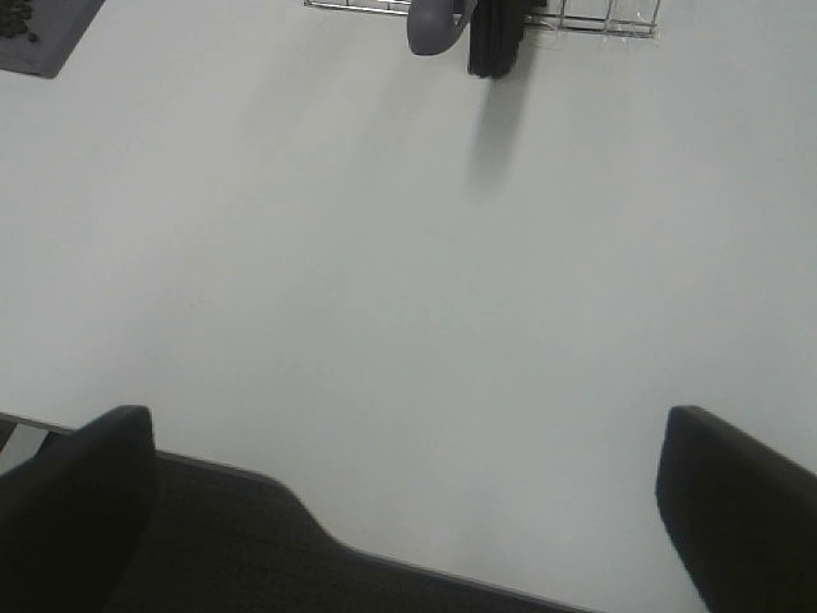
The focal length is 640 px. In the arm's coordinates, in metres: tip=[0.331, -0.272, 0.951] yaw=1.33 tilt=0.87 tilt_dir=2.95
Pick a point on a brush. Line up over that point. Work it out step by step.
Brush: pixel (493, 32)
Where the gripper would land: (424, 566)
Gap right in the picture: about 0.060 m
Gap up in the picture: about 0.368 m
Picture right, in the arm's axes = (cos(yaw), sin(yaw)) = (cos(1.33), sin(1.33)) = (0.238, 0.971)
Picture up, in the arm's axes = (-sin(yaw), cos(yaw)) = (-0.971, 0.238)
Move = gap right * picture right + gap up * picture up = 0.060 * (0.238, 0.971) + 0.368 * (-0.971, 0.238) = (-0.343, 0.146) m
New position = tip + move = (0.331, -0.272) + (-0.343, 0.146) = (-0.012, -0.126) m
Length of the move = sqrt((-0.343)^2 + 0.146^2) = 0.373 m
Lined up before the move (within 0.02 m)? 0.373 >= 0.02, so no
